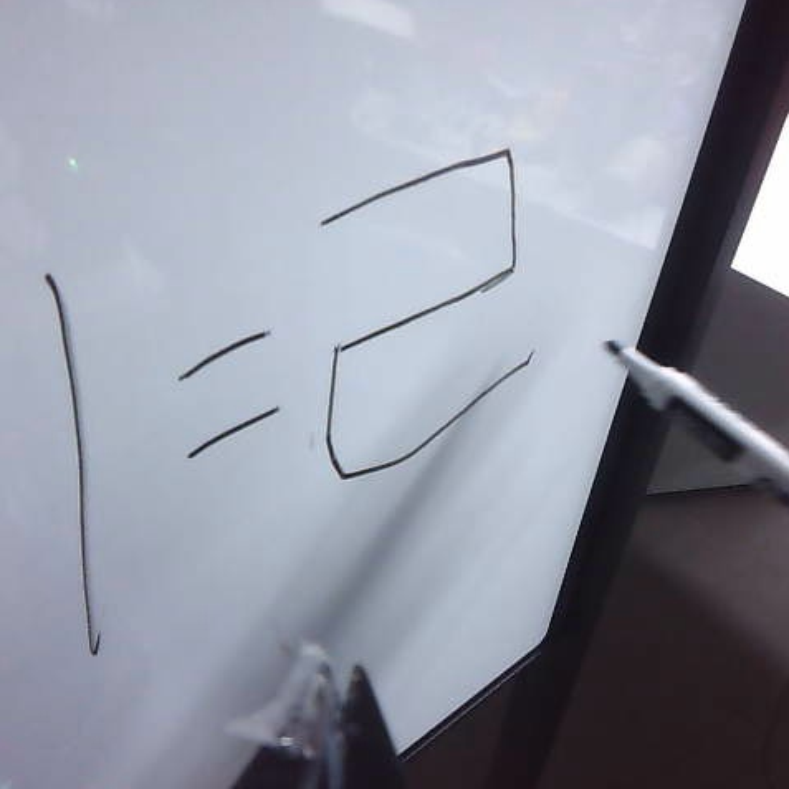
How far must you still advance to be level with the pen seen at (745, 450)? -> Around 14.6 centimeters forward.
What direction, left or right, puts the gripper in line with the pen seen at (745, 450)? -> From what I can see, right.
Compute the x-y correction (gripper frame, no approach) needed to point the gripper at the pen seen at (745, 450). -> Move 11.9 centimeters right and 5.8 centimeters down.
